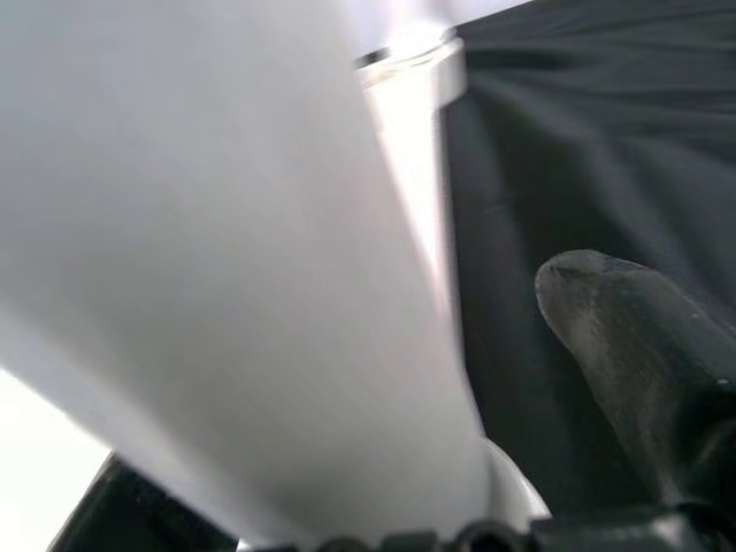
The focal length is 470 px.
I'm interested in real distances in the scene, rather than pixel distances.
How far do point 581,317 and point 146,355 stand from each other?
70 millimetres

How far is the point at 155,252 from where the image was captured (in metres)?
0.06

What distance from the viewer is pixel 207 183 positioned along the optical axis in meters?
0.06

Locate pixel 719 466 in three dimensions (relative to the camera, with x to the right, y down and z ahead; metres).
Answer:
(0.045, 0.025, 0.059)

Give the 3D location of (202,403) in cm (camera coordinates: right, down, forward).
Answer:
(-2.5, 2.0, 6.9)

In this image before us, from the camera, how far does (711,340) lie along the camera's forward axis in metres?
0.06

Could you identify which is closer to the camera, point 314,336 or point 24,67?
point 24,67

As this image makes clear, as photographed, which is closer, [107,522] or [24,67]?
[24,67]

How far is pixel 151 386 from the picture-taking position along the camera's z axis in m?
0.07

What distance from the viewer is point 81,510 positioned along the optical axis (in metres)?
0.07

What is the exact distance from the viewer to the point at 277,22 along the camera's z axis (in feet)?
0.21

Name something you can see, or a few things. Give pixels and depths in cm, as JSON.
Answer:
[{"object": "leg", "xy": [231, 252], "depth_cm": 6.7}]

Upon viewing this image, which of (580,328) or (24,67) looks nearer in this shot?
(24,67)

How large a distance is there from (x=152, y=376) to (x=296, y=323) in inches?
0.88

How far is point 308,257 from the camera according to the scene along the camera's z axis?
0.08 metres

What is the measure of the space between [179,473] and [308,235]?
4.3cm

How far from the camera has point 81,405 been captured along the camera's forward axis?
0.07 m

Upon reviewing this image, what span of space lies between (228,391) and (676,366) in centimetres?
6.3
